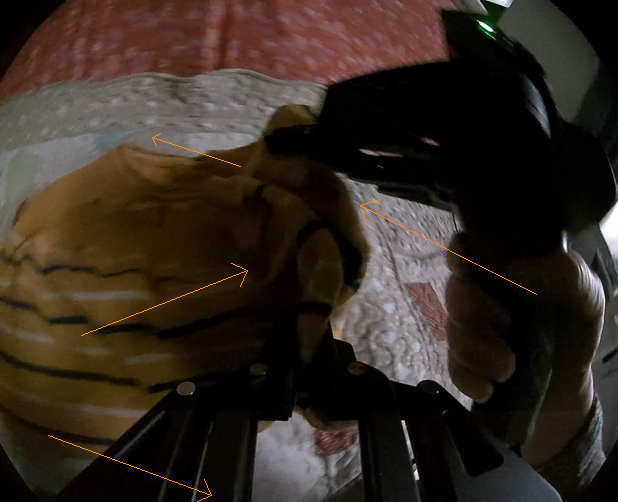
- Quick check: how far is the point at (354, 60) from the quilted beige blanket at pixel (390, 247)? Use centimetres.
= 31.2
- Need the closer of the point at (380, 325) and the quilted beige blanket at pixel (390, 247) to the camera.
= point at (380, 325)
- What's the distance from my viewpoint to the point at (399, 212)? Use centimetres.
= 36.2
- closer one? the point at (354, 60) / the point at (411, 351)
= point at (411, 351)
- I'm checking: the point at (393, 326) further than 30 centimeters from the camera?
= No.
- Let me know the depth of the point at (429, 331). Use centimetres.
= 23.8
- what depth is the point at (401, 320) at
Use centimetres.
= 22.6
